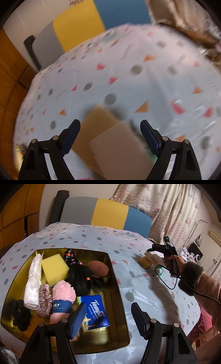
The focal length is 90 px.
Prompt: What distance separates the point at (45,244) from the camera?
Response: 32.4 cm

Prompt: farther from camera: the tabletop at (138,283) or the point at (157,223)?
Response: The point at (157,223)

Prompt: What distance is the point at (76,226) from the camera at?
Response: 57.6 cm

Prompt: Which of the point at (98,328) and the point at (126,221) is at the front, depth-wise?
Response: The point at (98,328)

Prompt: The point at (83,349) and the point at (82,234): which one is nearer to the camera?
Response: The point at (83,349)

